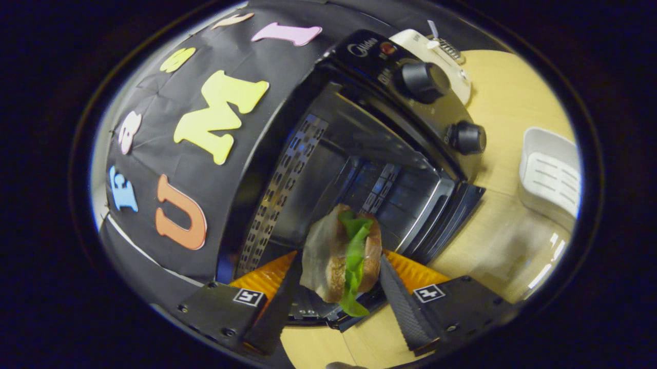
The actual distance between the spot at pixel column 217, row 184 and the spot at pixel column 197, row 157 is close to 0.135 m.
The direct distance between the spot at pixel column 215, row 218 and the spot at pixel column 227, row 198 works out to 0.112 m.
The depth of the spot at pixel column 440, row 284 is 0.064 m.
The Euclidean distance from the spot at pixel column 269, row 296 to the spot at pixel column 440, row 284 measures 0.102 m.
